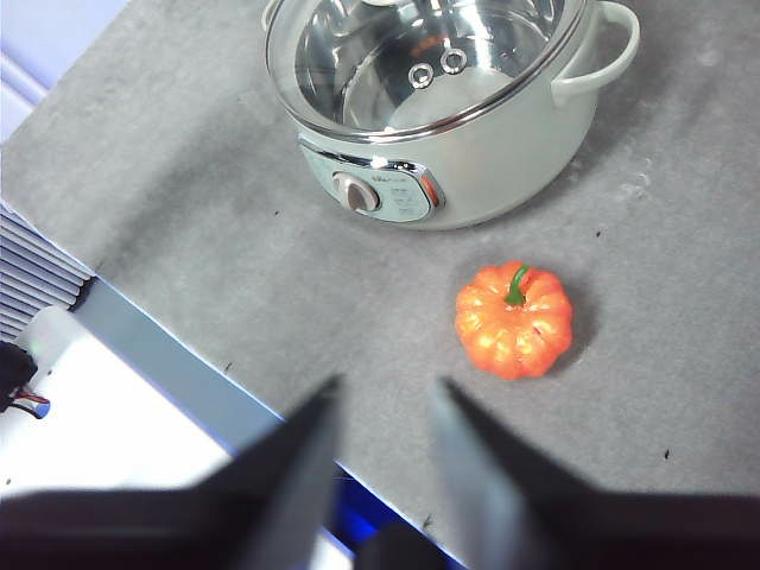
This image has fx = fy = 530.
grip width for the pumpkin at <513, 318> (cm):
7.6
larger camera distance the pot at <499, 147> or the lid at <416, 61>:
lid
